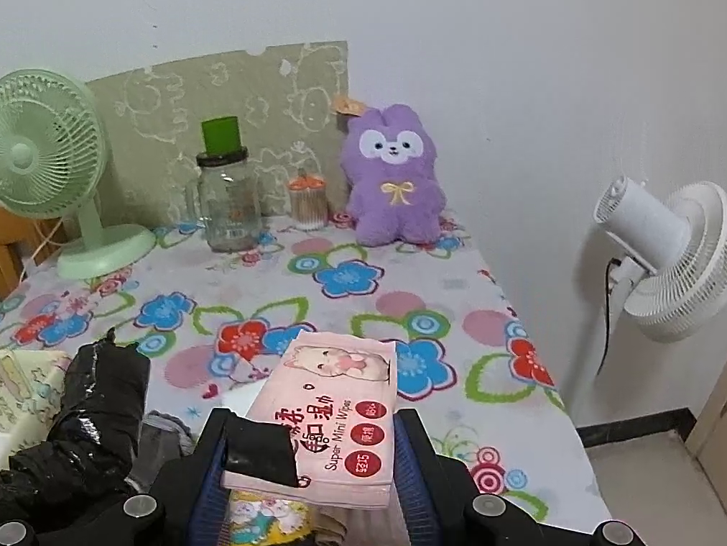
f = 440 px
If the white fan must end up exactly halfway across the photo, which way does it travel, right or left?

left

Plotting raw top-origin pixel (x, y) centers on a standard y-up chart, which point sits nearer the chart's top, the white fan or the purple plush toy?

the white fan

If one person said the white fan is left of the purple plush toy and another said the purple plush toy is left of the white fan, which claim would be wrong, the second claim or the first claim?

the first claim

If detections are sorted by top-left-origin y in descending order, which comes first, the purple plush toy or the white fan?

the white fan

